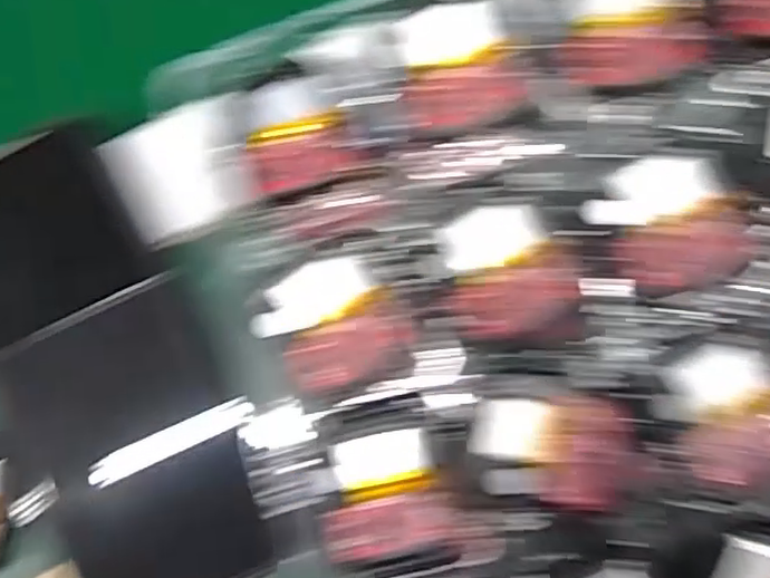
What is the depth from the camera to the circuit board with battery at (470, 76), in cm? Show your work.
Edges: (462, 4), (462, 132)
Real size across the line of sight ≈ 3.8 cm
Size in the image = 132 - 4 = 128 px
Focal length ≈ 720 px
Distance = focal length × real size / size in the image = 720 × 3.8 / 128 = 21.4 cm
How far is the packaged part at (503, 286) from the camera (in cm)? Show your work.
Edges: (511, 205), (511, 348)
Real size across the line of sight ≈ 4.1 cm
Size in the image = 348 - 205 = 143 px
Distance = focal length × real size / size in the image = 720 × 4.1 / 143 = 20.6 cm
